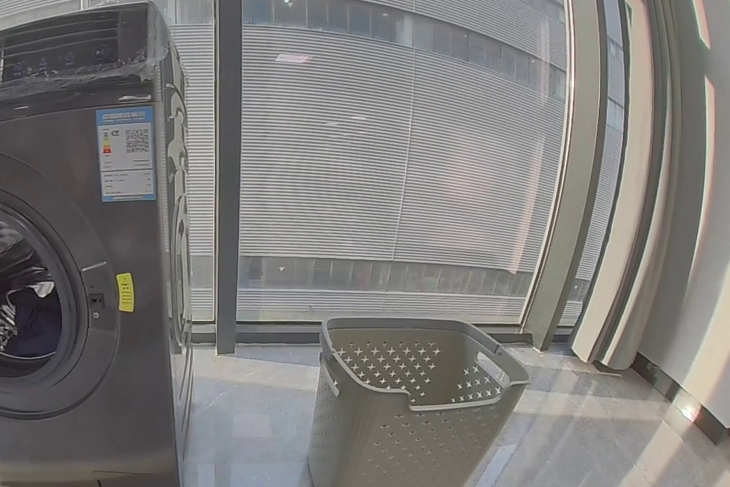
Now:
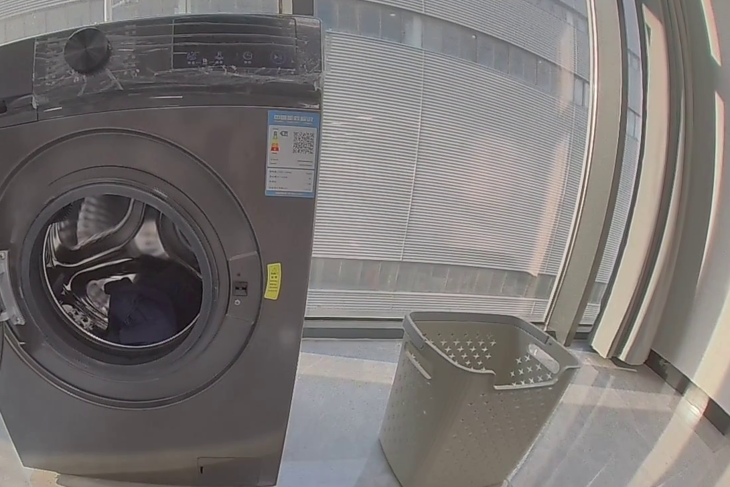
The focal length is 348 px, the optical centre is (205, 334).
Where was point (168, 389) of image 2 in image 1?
[50, 402]
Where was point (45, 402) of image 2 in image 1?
out of view
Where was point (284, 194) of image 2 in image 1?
[121, 198]
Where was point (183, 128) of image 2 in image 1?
[19, 141]
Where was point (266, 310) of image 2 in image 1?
[124, 323]
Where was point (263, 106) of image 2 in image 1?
[91, 107]
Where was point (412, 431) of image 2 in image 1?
[328, 450]
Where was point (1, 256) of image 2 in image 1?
out of view
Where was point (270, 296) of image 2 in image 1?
[126, 308]
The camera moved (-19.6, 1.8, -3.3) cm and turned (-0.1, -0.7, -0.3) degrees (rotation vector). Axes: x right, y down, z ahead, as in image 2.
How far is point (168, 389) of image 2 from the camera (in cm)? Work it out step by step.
Match in image 1: (50, 402)
Lens distortion: too large to triangulate
Depth ≈ 60.1 cm
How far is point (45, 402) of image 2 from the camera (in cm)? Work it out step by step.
Match in image 1: out of view, so can't triangulate
Depth ≈ 63.5 cm
